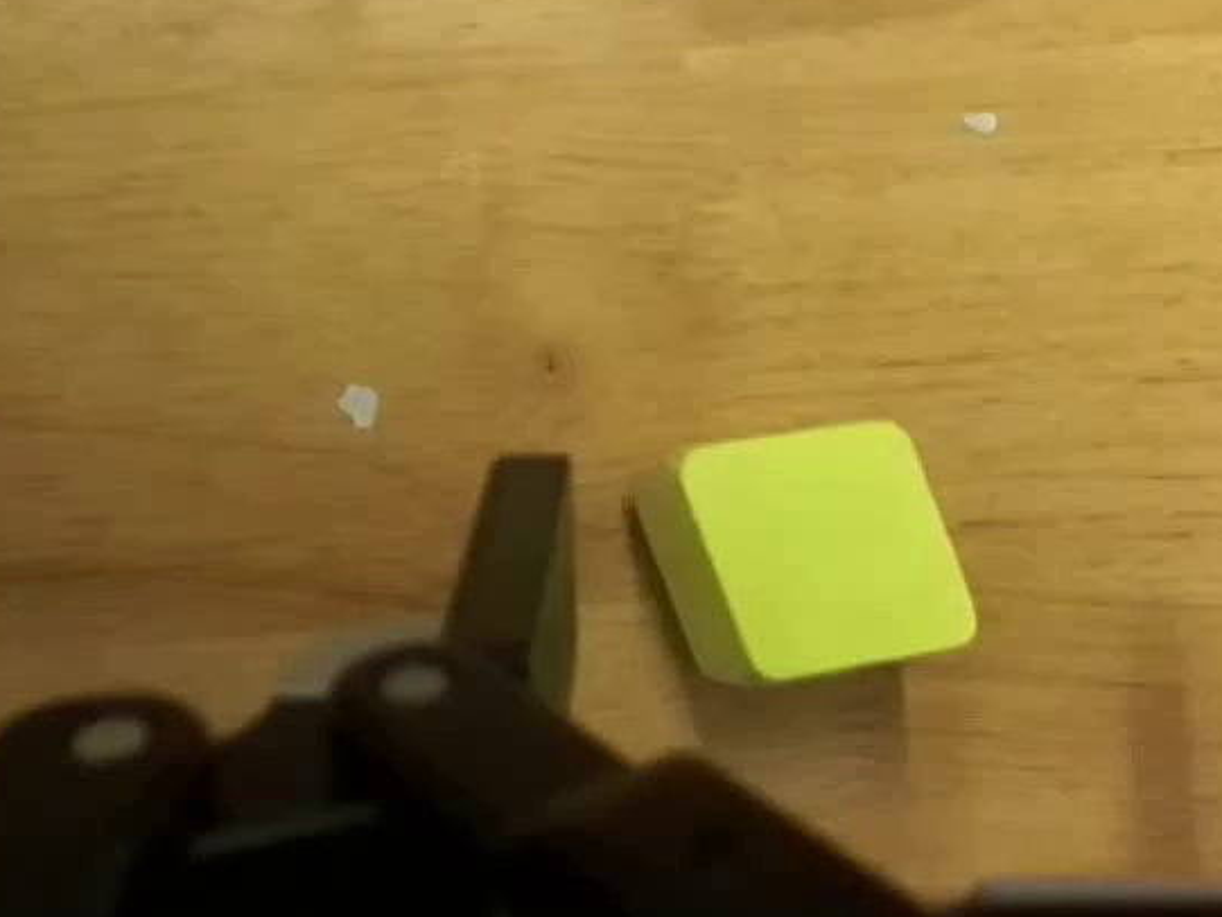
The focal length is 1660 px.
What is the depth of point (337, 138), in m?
0.226
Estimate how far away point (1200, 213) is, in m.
0.249
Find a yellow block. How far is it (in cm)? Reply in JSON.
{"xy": [830, 554], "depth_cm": 21.2}
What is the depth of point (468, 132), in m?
0.232
